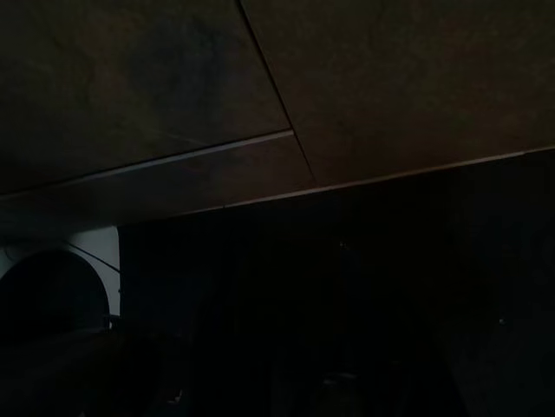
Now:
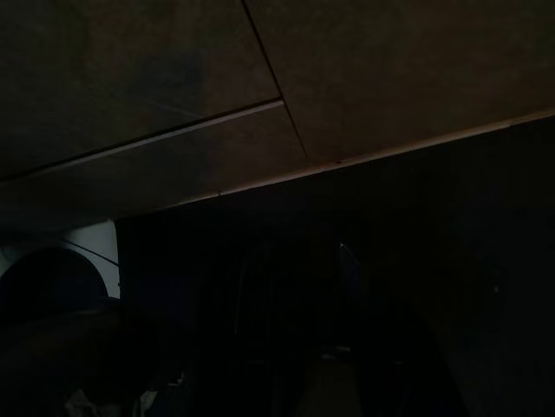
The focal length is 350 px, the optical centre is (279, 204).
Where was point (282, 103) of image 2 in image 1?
[292, 133]
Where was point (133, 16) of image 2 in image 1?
[141, 58]
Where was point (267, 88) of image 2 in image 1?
[277, 120]
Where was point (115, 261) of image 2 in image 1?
[117, 268]
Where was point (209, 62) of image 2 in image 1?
[218, 98]
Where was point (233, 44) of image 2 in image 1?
[244, 83]
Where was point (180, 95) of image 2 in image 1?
[188, 126]
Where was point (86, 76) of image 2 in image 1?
[91, 109]
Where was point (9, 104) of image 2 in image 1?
[12, 132]
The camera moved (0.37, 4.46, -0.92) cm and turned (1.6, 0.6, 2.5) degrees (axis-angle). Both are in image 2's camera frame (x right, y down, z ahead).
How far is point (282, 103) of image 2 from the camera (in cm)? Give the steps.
Same point in image 1: (292, 133)
Lens distortion: small
Corrected for the turn = (292, 133) rotated by (-1.6, -0.6, -2.5) degrees = (285, 143)
Shift in y = 143 - 103 = 40 px
Pixels from centre = 143 - 204 = -61 px
Depth = (focal length * move down - pixels from centre * move ahead) / shift = (350 * 4.46 - (-61) * (-0.92)) / 40 = (1561 - 56.12) / 40 = 1504.88 / 40 = 37.6 cm
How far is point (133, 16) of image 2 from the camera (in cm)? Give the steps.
Same point in image 1: (141, 58)
Lens distortion: small
Corrected for the turn = (141, 58) rotated by (-1.6, -0.6, -2.5) degrees = (132, 75)
Shift in y = 75 - 16 = 59 px
Pixels from centre = 75 - 204 = -129 px
Depth = (focal length * move down - pixels from centre * move ahead) / shift = (350 * 4.46 - (-129) * (-0.92)) / 59 = (1561 - 118.68) / 59 = 1442.32 / 59 = 24.4 cm
